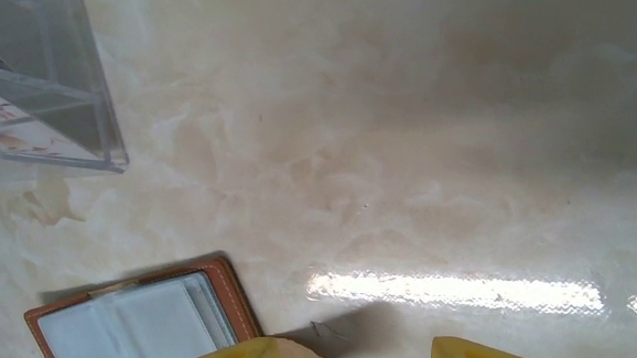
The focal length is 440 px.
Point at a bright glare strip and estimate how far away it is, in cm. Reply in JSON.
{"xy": [452, 292], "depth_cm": 14.8}
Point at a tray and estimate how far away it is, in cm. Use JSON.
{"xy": [55, 68], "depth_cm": 16.7}
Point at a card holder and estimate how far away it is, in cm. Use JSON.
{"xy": [143, 327], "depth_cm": 20.5}
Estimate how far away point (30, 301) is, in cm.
26.3
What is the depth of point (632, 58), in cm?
10.8
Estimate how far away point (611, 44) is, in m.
0.108
